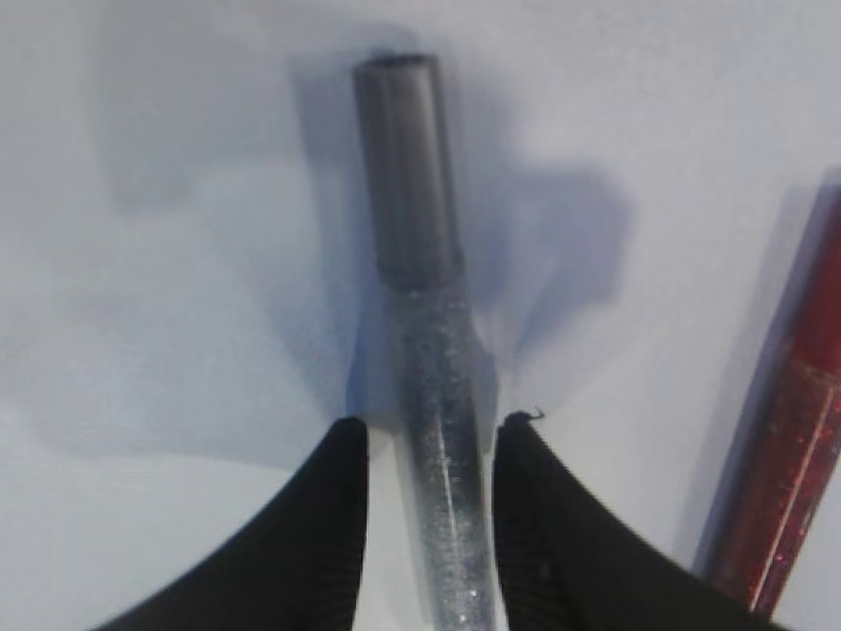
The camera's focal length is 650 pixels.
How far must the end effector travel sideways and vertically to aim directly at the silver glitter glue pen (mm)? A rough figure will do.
left: 1 mm; up: 17 mm

